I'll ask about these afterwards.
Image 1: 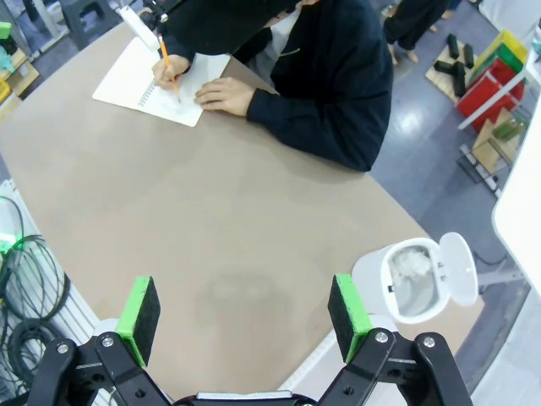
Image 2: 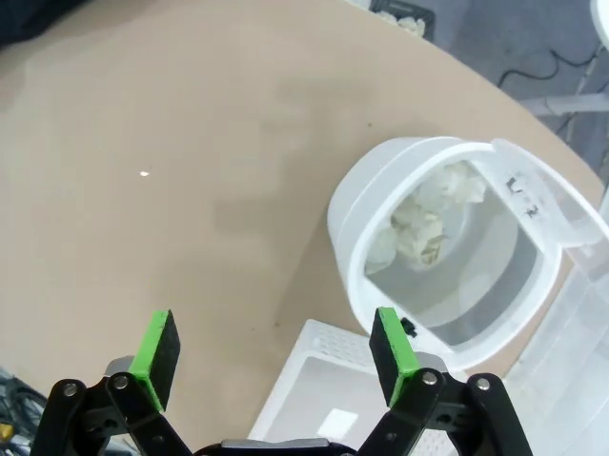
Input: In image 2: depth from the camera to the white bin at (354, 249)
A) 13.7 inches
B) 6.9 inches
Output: B) 6.9 inches
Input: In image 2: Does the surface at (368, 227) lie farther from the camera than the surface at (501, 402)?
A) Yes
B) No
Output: A) Yes
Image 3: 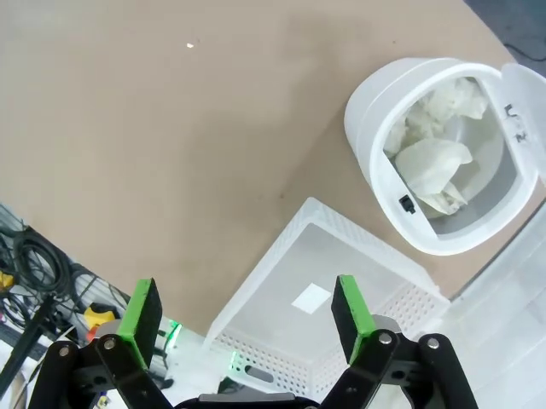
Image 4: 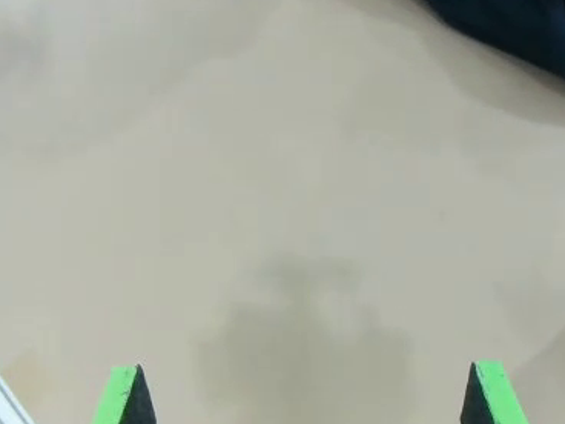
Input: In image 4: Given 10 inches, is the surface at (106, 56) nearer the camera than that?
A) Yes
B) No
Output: B) No
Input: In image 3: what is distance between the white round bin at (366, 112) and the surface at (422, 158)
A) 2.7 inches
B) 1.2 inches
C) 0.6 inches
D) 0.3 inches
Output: A) 2.7 inches
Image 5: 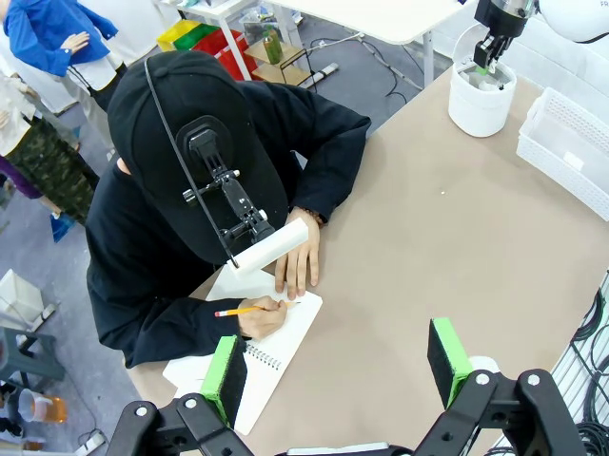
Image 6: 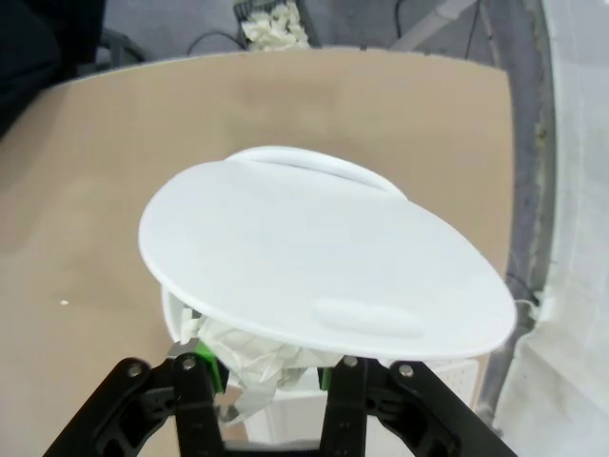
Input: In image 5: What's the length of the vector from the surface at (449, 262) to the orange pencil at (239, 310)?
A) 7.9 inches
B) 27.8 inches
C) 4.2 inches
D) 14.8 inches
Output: D) 14.8 inches
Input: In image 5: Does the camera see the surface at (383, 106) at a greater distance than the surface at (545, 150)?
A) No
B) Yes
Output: B) Yes
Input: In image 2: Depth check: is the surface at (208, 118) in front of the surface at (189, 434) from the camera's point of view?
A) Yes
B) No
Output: A) Yes
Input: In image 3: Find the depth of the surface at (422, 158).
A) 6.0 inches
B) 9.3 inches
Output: B) 9.3 inches
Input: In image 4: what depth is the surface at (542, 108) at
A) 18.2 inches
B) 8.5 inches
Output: A) 18.2 inches
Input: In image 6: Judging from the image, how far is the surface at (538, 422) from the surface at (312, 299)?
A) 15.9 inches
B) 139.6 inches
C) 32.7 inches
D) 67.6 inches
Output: D) 67.6 inches
